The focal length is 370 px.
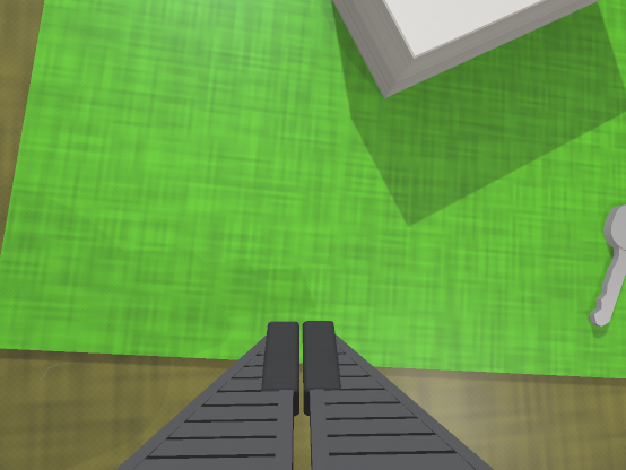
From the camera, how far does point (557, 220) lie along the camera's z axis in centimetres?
15.5

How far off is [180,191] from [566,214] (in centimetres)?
15.4

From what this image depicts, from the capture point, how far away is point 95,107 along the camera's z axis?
0.432 ft

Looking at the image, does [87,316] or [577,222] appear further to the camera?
[577,222]

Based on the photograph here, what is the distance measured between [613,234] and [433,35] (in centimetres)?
11.0

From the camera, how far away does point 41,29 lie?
131 mm

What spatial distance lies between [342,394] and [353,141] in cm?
9.7

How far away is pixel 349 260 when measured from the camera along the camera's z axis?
14.0cm

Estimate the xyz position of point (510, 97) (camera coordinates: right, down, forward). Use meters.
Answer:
(0.082, -0.057, 0.157)

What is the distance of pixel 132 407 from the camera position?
0.126 m

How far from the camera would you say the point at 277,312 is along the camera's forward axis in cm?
13.4

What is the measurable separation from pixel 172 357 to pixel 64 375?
0.035m

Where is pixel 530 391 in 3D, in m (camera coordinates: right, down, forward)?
(0.085, 0.061, 0.148)

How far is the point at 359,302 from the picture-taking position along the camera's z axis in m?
0.139

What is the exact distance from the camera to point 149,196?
0.132 meters
